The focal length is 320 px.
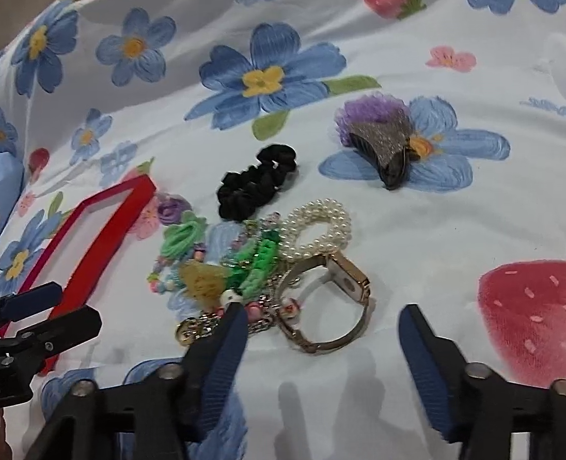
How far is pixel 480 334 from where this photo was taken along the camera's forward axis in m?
0.14

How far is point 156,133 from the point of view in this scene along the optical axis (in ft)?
1.74

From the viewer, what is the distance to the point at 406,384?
13.6cm

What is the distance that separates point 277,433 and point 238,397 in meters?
0.03

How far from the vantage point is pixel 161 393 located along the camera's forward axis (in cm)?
7.1

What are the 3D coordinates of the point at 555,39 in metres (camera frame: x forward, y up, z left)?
(0.278, 0.292, -0.399)

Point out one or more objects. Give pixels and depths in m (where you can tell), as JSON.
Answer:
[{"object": "gold watch", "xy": [346, 286], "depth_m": 0.198}, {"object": "pearl bracelet", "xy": [320, 226]}]

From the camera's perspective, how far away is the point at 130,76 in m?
0.55

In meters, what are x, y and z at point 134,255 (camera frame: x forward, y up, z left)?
(0.329, -0.028, 0.168)

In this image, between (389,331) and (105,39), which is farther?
(105,39)

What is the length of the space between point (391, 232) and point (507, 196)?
99 millimetres

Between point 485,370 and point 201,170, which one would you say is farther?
point 201,170

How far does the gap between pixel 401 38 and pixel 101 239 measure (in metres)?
0.54

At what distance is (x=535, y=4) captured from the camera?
11.18 inches

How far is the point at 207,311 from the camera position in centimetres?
23.3

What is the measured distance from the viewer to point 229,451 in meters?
0.14

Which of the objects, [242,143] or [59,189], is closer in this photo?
[242,143]

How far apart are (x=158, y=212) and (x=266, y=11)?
1.381 ft
